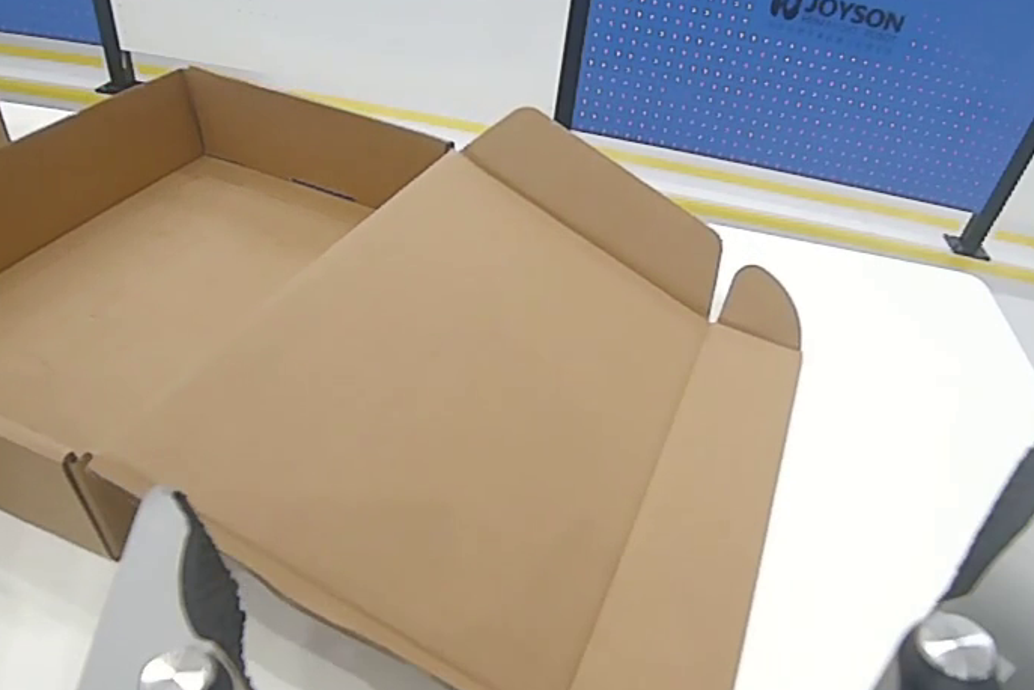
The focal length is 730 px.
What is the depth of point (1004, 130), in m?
2.237
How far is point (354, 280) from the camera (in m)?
0.363
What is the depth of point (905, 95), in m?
2.206
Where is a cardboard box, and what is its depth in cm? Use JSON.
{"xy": [489, 442], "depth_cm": 34.5}
